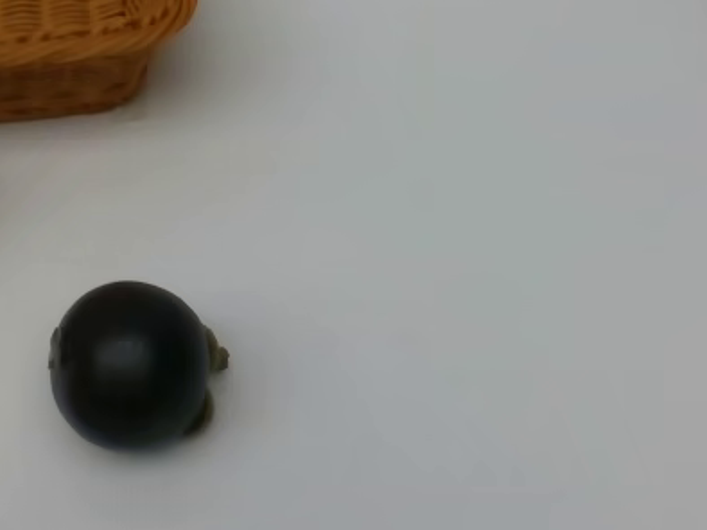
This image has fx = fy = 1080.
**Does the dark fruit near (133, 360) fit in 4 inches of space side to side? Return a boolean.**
true

